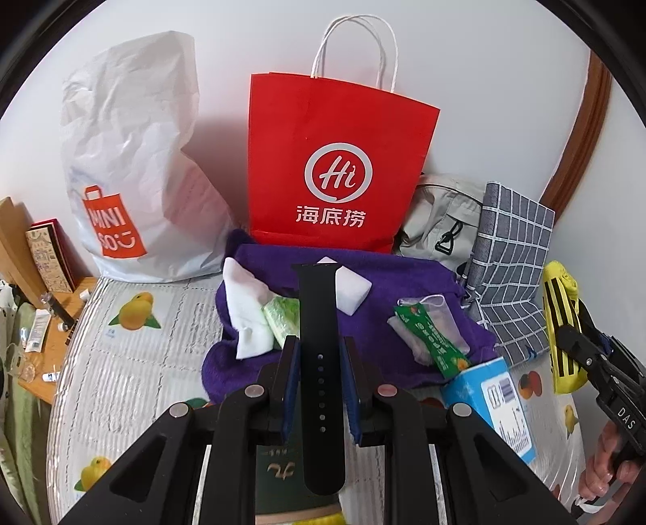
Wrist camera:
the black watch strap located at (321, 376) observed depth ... 12 cm
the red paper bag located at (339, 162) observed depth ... 28 cm
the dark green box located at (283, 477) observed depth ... 14 cm
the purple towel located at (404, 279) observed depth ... 39 cm
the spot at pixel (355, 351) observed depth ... 11 cm
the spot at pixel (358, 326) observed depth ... 32 cm
